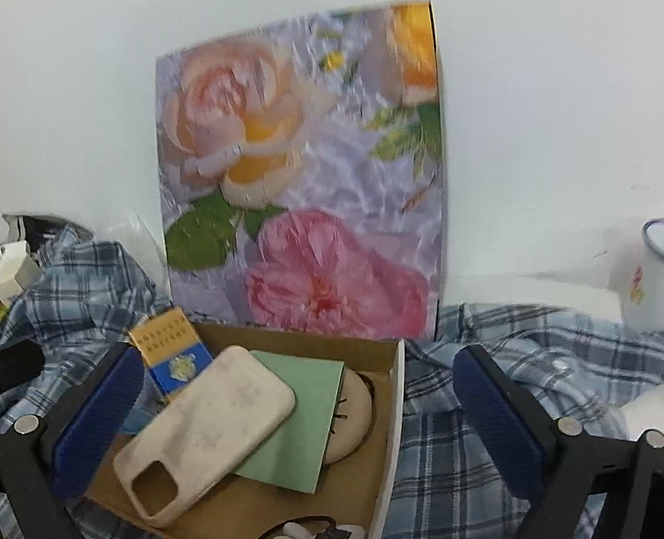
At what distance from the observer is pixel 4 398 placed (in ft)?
0.85

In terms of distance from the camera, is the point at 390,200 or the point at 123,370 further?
the point at 390,200

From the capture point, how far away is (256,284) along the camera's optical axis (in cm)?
36.0

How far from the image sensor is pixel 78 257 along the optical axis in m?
0.39

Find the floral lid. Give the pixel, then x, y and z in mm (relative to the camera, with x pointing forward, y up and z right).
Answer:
(306, 179), at (314, 78, -21)

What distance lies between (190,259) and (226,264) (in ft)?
0.16

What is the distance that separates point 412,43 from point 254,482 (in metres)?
0.35

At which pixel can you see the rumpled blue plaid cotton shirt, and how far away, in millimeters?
(468, 478), 210 millimeters

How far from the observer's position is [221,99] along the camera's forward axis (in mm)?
317

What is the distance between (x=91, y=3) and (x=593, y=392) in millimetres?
684

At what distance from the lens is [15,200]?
0.56 meters

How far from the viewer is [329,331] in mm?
348

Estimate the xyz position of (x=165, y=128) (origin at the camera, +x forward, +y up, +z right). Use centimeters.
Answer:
(34.9, 15.2, -17.9)

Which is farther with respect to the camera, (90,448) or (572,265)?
(572,265)

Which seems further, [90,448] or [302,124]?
[302,124]

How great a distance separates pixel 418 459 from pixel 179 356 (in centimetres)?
19.7

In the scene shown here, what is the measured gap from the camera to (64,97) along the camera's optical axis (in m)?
0.41

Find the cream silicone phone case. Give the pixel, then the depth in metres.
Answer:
(200, 425), 0.228 metres

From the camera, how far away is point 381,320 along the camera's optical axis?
32.7 cm

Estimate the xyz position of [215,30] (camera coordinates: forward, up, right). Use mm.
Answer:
(322, 259, -121)
